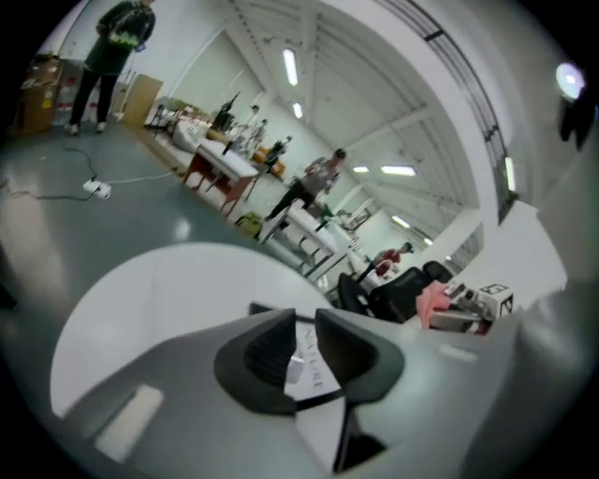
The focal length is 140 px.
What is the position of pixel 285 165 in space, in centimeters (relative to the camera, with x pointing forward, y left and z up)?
(592.9, 78.7, 335.6)

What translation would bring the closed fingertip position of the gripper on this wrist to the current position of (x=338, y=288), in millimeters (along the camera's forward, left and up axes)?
(1057, -294, -374)

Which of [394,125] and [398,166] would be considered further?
[398,166]

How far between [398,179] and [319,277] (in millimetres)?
3707

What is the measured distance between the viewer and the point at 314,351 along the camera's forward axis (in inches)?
8.62

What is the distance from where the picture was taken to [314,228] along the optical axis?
1536 mm

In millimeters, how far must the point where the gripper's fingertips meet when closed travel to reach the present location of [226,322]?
143

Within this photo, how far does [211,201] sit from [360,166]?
502.3cm

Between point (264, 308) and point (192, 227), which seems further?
point (192, 227)

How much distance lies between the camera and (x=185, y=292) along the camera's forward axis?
0.151 meters

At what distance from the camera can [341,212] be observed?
658.0cm

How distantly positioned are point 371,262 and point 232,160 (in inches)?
68.56

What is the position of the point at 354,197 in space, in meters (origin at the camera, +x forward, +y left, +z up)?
(6.284, -2.384, 1.948)

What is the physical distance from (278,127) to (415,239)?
24.466 ft

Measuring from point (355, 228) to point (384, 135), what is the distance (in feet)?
15.181

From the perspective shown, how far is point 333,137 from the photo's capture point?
470.9 centimetres

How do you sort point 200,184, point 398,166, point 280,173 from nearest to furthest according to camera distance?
point 200,184 → point 398,166 → point 280,173

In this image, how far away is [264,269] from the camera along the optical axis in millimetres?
299

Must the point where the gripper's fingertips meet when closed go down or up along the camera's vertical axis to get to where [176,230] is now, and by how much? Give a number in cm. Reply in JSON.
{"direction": "up", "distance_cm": 12.0}

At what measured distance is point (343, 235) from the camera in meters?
4.189

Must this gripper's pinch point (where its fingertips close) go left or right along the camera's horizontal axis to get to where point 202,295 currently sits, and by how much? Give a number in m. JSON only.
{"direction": "left", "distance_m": 0.150}

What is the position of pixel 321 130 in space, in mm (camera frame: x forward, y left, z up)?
(4970, -745, 4499)

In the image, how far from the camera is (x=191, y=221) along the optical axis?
1029 mm

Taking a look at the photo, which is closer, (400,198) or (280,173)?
(400,198)

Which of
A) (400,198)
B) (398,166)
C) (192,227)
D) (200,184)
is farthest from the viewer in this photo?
(400,198)

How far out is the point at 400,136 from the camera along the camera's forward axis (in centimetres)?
206.7

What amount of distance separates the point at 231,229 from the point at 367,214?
6328mm
